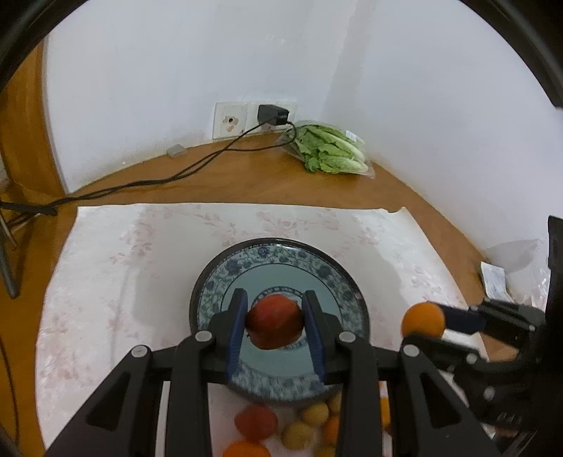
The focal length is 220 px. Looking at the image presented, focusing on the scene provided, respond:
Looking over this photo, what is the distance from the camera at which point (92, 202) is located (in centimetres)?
24.8

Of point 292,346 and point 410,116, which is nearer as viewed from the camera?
point 292,346

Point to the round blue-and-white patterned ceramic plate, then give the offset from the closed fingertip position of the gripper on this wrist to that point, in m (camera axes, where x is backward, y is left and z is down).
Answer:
(327, 274), offset (-0.109, -0.063, 0.005)

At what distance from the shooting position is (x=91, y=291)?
0.534ft

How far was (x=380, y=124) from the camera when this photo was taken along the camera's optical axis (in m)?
0.524

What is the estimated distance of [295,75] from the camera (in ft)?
1.479

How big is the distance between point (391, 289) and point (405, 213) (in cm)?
21.4

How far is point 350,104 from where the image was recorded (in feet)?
1.821

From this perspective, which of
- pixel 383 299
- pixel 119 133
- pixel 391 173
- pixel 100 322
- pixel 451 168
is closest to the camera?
pixel 100 322

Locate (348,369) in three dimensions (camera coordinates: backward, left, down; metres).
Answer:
(-0.065, -0.027, 0.047)

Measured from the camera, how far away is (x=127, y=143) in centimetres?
29.8

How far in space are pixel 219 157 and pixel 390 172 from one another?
503 millimetres

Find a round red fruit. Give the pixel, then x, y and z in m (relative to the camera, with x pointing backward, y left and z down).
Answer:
[274,326], at (-0.105, -0.001, 0.044)

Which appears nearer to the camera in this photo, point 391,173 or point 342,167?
point 342,167

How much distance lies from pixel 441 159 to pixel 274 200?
51.1 centimetres

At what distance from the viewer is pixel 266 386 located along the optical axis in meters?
0.148

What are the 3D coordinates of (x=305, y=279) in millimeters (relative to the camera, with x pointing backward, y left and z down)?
(-235, -36, 43)

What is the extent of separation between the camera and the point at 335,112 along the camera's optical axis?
0.603 m

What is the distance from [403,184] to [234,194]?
511mm
